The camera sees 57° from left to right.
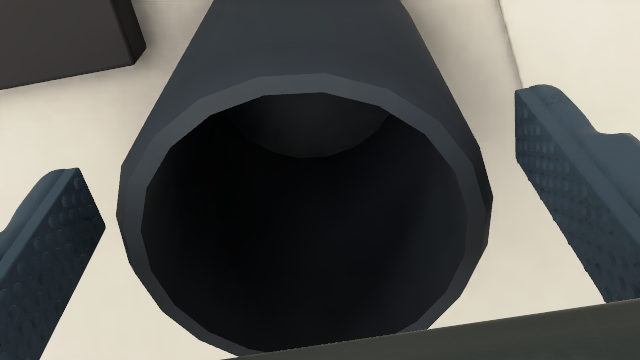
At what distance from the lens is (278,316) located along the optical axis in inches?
6.62

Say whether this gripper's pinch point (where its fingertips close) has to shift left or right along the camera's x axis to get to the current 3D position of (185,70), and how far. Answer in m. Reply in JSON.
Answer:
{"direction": "left", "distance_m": 0.026}

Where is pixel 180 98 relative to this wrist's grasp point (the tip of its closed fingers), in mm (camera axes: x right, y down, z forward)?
(-23, -12, -31)

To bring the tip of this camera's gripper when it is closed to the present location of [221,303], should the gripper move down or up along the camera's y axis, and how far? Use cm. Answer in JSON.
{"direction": "down", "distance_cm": 3.9}

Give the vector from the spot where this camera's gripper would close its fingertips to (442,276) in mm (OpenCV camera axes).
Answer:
(37, 29, -2)

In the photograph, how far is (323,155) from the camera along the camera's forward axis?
25.1 centimetres

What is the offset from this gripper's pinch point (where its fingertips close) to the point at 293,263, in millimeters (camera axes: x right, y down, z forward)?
(-3, 32, 37)

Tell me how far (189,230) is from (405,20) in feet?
0.294

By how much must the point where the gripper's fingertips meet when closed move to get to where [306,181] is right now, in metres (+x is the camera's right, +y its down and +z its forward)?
(0.000, 0.005, 0.082)

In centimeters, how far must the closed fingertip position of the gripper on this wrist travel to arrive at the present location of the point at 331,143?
9.6

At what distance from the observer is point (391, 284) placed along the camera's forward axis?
0.551 ft

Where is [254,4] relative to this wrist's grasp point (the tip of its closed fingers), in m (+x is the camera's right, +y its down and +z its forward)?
(-0.012, -0.043, 0.006)

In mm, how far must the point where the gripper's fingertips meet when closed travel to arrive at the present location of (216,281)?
44

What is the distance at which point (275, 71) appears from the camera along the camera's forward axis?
117 millimetres

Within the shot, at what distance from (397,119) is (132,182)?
12.6 cm

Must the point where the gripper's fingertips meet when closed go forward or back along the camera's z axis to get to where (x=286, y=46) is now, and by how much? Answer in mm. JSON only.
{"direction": "back", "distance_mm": 31}

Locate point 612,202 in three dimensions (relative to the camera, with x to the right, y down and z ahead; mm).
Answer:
(49, 4, 99)

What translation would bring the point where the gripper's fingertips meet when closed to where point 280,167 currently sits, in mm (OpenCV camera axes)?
(-10, 0, 88)

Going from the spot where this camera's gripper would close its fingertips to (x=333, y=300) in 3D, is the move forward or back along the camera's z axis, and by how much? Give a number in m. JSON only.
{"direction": "forward", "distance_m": 0.022}

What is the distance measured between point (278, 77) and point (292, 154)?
0.440ft
